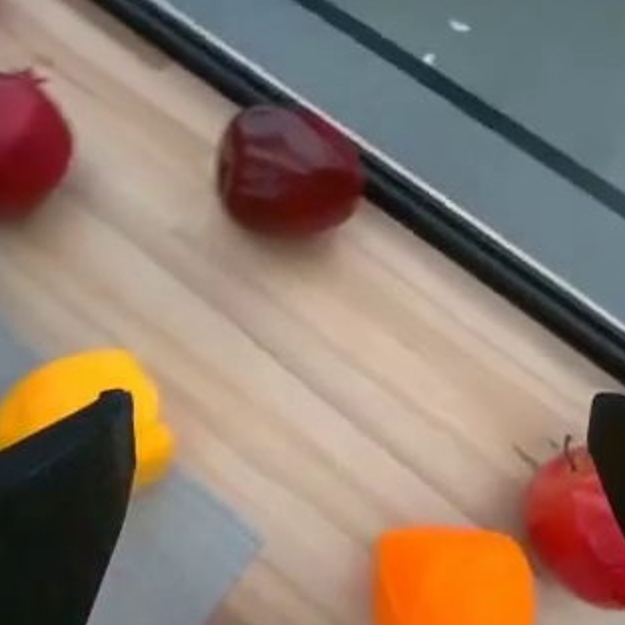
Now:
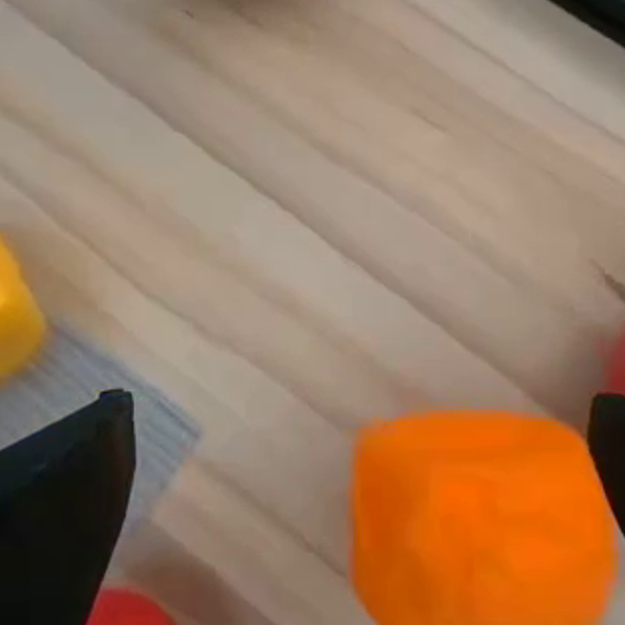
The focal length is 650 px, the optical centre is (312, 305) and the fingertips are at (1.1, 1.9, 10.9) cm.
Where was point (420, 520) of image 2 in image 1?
[429, 583]
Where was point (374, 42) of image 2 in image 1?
[375, 295]
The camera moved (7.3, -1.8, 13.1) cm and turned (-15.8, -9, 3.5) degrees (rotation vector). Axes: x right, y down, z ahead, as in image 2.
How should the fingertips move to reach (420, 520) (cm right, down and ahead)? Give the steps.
In image 1: (429, 583)
Lens distortion: small
Without the rotation = (429, 583) rotated by (15.8, 9, -3.5) degrees = (537, 385)
Shift in y = 385 - 520 = -135 px
Pixels from centre = 385 - 305 = 80 px
Depth = (focal length * move down - pixels from centre * move ahead) / shift = (650 * (-1.8) - 80 * 13.1) / (-135) = (-1170 - 1048) / (-135) = -2218 / (-135) = 16.4 cm
Right of the camera = (x - centre x) * depth / focal length = (420 - 312) * 16.4 / 650 = 2.7 cm
Down from the camera = (y - centre y) * depth / focal length = (520 - 305) * 16.4 / 650 = 5.4 cm
Offset = (right, down, depth) - fingertips = (2.7, 5.4, 16.4) - (1.1, 1.9, 10.9) = (1.6, 3.5, 5.5) cm
Between the fingers? no
